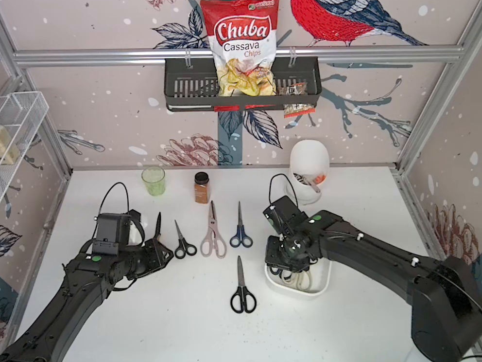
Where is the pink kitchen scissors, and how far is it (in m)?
(214, 242), 1.038 m
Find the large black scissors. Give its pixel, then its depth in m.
(243, 300), 0.915 m
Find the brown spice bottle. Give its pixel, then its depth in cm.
(201, 194), 110.0 cm
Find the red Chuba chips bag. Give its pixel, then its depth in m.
(243, 31), 0.821 m
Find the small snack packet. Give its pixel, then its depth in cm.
(290, 109), 91.4 cm
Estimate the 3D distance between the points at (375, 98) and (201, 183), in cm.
60.8
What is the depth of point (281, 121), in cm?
117.8
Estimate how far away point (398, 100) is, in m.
1.109
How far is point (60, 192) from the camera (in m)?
1.230
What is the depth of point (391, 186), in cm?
119.4
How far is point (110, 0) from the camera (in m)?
0.871
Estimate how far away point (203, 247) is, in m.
1.029
